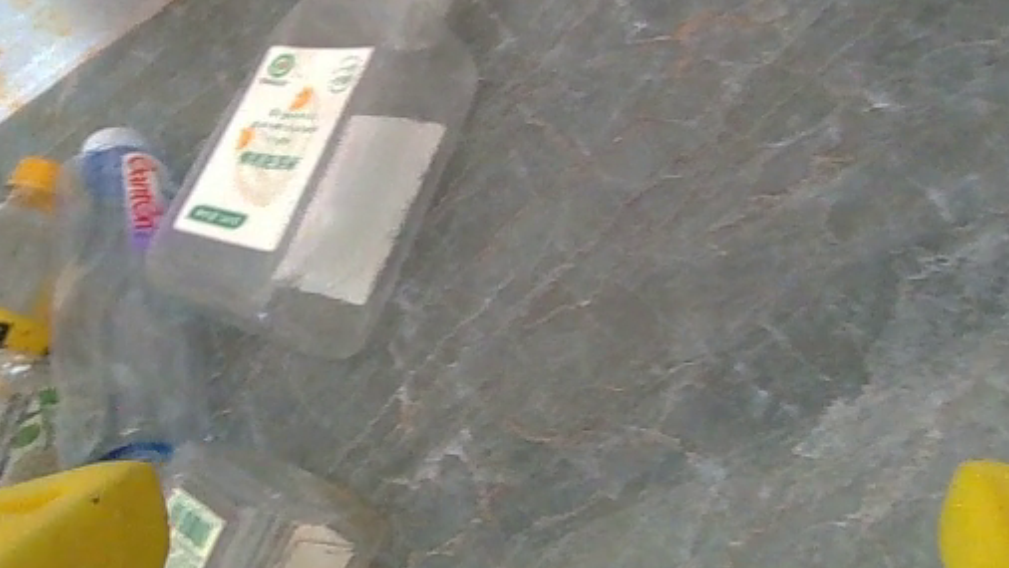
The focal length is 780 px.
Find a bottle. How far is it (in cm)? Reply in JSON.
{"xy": [288, 236], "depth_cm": 27.0}
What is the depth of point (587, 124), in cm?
30.5
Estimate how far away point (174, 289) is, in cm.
28.8
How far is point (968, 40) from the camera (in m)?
0.252
